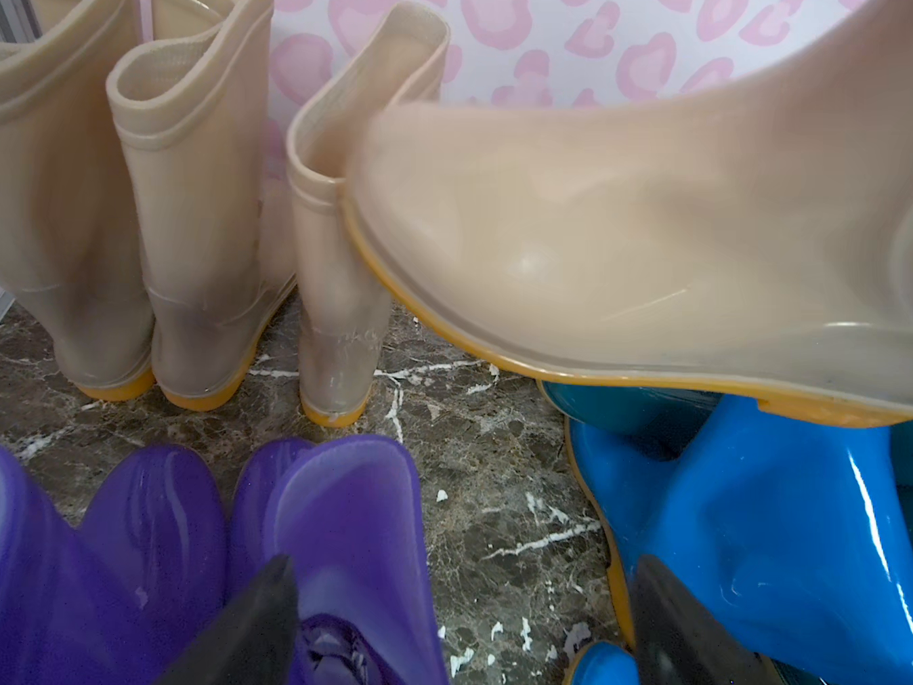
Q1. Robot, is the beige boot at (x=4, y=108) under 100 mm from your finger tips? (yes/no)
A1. no

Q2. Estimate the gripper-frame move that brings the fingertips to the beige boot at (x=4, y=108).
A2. left by 160 mm, up by 78 mm, forward by 112 mm

